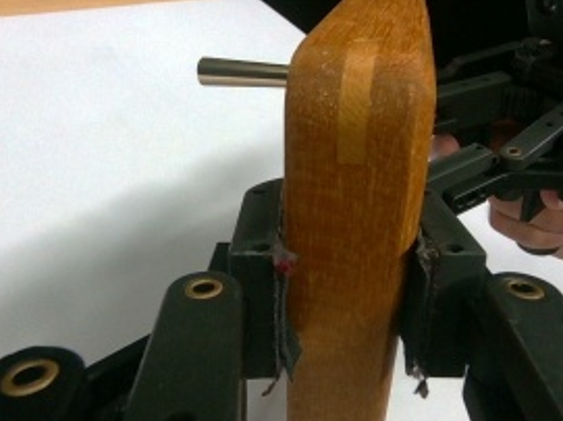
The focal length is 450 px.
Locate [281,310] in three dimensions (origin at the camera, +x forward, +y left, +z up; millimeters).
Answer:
(83, 0, -18)

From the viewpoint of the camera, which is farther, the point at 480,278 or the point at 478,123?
the point at 478,123

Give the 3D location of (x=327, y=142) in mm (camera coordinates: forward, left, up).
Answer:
(69, -7, 11)

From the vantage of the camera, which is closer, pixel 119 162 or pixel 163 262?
pixel 163 262

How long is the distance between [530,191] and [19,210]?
0.810 feet

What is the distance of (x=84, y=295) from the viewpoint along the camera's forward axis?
0.221m

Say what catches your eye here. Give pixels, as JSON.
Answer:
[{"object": "metal peg", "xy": [239, 71]}]

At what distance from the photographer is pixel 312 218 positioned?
7.6cm

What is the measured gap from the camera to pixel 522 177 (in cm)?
16.5

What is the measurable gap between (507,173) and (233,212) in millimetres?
174

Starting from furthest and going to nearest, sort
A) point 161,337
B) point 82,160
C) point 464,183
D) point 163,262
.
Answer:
point 82,160 → point 163,262 → point 464,183 → point 161,337

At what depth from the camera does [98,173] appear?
10.73 inches

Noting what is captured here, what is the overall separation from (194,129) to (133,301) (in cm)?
14.8

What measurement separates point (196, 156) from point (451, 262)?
259 millimetres

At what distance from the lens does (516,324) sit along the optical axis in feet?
0.204

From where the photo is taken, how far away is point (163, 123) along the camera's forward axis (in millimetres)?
323

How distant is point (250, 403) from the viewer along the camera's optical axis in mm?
217

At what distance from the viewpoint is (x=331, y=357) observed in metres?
0.089
